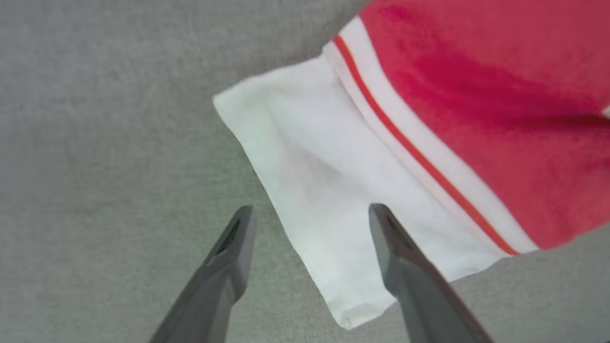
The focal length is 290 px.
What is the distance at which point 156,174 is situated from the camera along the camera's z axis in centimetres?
16.0

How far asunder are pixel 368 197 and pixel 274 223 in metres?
0.054

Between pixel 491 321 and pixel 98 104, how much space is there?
0.265 m

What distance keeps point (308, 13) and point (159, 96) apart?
8.9cm

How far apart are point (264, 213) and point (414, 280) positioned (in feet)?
0.333

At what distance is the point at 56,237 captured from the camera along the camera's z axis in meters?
0.170

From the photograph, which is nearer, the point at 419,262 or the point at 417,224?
the point at 419,262

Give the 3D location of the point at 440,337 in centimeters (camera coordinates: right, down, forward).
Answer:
(2.8, 3.5, 5.8)

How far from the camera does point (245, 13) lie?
0.474ft

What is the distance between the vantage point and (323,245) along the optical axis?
0.156 meters

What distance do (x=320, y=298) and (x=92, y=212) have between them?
0.466 feet

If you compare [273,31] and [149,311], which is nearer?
[273,31]

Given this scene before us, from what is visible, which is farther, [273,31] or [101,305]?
[101,305]

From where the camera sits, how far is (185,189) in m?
0.160

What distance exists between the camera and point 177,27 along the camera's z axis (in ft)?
0.484

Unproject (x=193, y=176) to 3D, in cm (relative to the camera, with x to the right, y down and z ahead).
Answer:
(-6.1, 0.3, 15.8)

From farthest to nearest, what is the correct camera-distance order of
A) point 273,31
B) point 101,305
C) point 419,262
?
point 101,305, point 273,31, point 419,262

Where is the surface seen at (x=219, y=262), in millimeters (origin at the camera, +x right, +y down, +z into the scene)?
(-23, 25, 79)

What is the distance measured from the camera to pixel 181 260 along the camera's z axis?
0.553ft

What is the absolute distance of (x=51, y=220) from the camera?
0.169 m

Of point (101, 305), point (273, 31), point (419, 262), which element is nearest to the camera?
point (419, 262)

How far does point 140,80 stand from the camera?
15.3 cm
